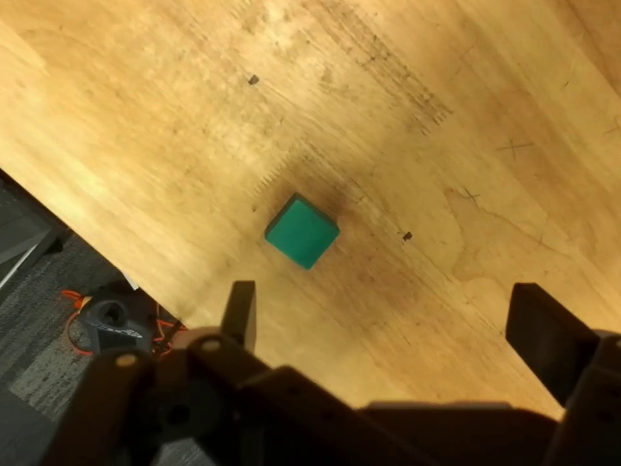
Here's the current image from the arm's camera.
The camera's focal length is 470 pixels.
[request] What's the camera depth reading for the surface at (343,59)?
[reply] 28.4 cm
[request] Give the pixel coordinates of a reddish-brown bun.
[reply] I can't tell, because I don't see any reddish-brown bun.
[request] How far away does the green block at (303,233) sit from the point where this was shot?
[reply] 28.3 cm
